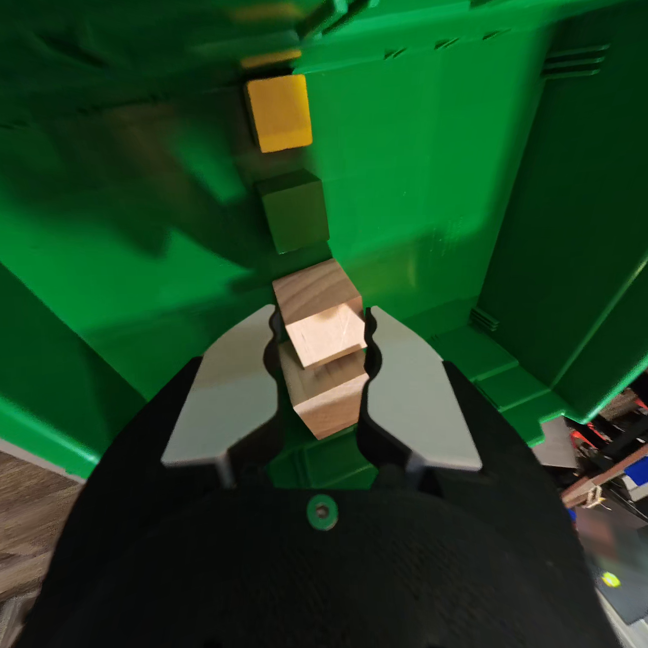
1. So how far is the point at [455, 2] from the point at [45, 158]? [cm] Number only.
13.8
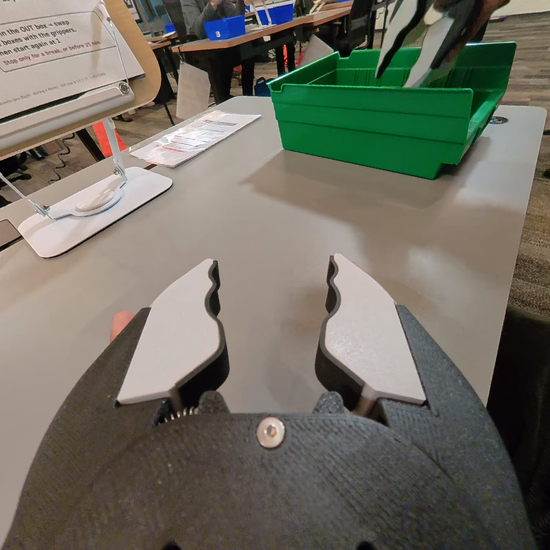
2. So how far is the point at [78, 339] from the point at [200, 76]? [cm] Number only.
279.3
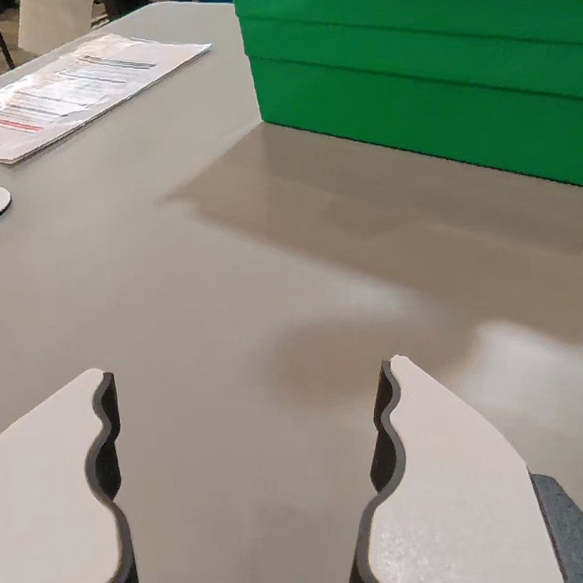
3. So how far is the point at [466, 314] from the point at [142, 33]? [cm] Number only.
63.1
